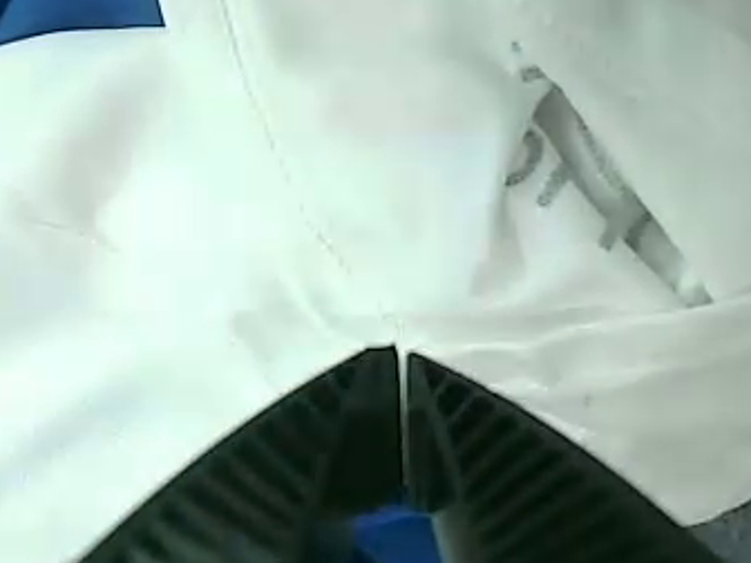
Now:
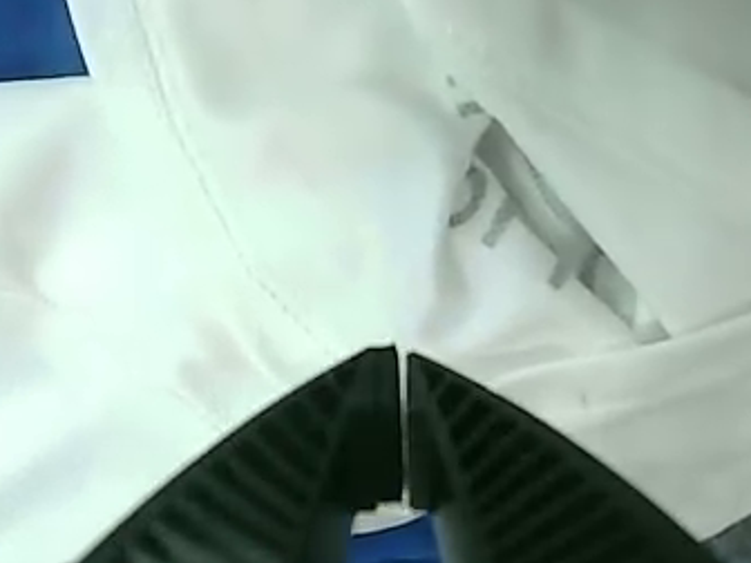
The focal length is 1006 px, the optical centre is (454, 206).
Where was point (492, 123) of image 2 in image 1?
[552, 89]
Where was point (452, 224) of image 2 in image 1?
[508, 184]
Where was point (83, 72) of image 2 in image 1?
[159, 23]
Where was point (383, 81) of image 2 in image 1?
[448, 45]
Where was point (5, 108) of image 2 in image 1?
[80, 55]
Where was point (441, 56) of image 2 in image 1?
[506, 23]
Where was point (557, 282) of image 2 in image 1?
[606, 244]
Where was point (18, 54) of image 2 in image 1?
[96, 4]
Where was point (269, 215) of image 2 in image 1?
[331, 169]
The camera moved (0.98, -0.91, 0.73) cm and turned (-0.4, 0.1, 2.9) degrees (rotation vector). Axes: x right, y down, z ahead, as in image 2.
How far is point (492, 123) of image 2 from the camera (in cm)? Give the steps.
Same point in image 1: (552, 89)
Lens distortion: small
Corrected for the turn = (552, 89) rotated by (0.4, -0.1, -2.9) degrees = (544, 77)
Shift in x = 544 - 492 = 52 px
Pixels from centre = 544 - 454 = 90 px
Depth = (focal length * move right - pixels from centre * move ahead) / shift = (1006 * 0.98 - 90 * 0.73) / 52 = (985.88 - 65.7) / 52 = 920.18 / 52 = 17.7 cm
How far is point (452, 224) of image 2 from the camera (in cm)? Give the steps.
Same point in image 1: (508, 184)
Lens distortion: small
Corrected for the turn = (508, 184) rotated by (0.4, -0.1, -2.9) degrees = (505, 174)
Shift in x = 505 - 452 = 53 px
Pixels from centre = 505 - 454 = 51 px
Depth = (focal length * move right - pixels from centre * move ahead) / shift = (1006 * 0.98 - 51 * 0.73) / 53 = (985.88 - 37.23) / 53 = 948.65 / 53 = 17.9 cm
